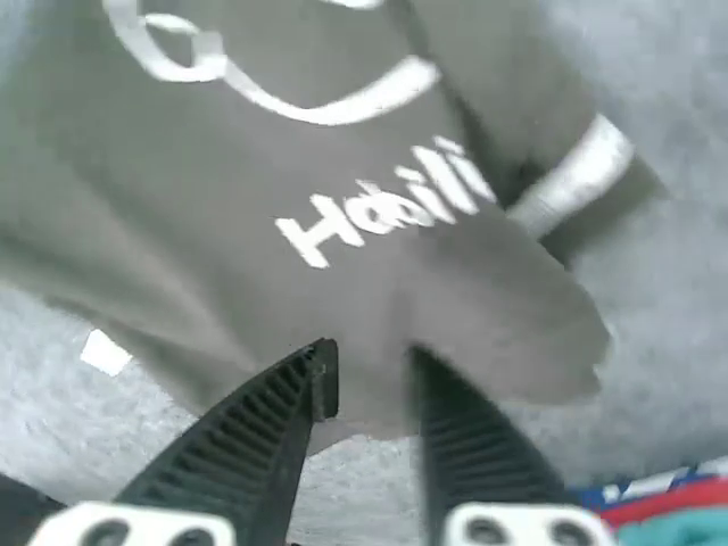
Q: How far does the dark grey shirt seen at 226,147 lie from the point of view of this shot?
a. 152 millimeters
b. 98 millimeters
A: a. 152 millimeters
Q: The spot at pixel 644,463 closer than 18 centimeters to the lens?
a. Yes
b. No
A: b. No
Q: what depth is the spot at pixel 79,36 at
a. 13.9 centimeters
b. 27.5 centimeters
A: a. 13.9 centimeters
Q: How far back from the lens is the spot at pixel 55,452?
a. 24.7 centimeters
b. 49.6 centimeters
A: a. 24.7 centimeters
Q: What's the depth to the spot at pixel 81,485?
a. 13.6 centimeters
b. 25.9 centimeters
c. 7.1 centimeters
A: b. 25.9 centimeters
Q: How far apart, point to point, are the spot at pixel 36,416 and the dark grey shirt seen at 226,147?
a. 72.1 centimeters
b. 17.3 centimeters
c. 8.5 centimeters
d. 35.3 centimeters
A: b. 17.3 centimeters
